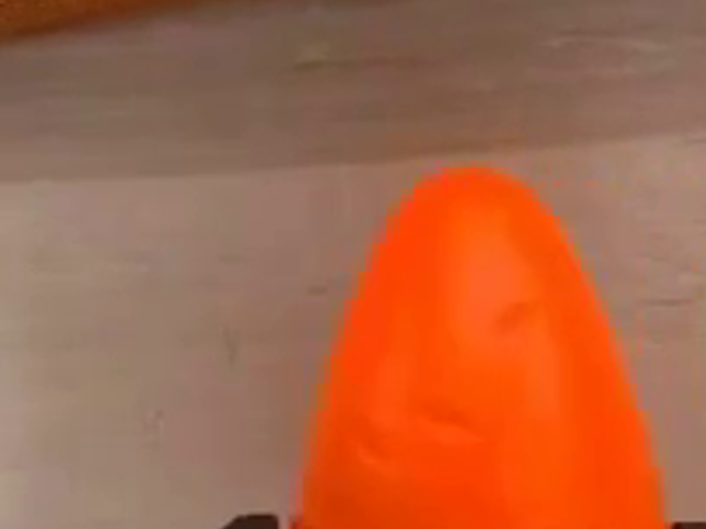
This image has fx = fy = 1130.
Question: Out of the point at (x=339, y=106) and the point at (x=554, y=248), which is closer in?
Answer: The point at (x=554, y=248).

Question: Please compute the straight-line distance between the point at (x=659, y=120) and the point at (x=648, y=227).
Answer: 1.2 cm.

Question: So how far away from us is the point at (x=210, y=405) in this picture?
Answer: 12.9 cm.

